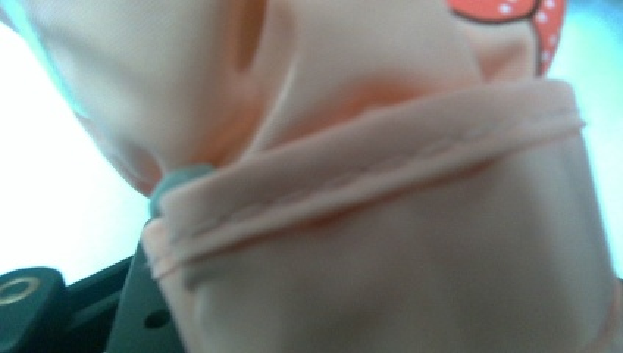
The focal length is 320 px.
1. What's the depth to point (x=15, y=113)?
14.3cm
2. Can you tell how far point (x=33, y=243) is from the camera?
12.4cm
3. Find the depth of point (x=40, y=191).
13.6cm
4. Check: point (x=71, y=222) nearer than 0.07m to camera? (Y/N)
N
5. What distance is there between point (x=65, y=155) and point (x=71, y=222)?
3.3cm
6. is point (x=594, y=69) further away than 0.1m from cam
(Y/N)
Y
